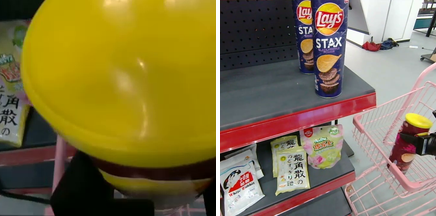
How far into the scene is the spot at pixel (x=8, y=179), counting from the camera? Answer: About 38 in.
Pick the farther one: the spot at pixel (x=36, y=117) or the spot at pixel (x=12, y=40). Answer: The spot at pixel (x=36, y=117).
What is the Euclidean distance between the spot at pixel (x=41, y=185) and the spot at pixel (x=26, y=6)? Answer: About 31 in.
